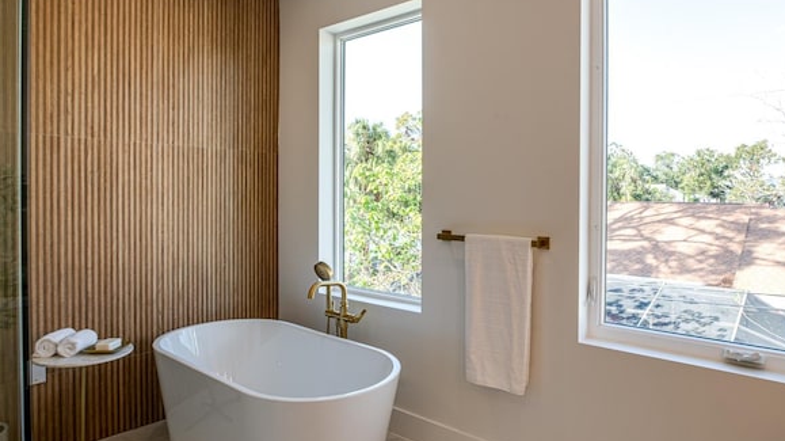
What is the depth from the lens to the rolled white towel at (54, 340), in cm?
229.7
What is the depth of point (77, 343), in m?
2.341
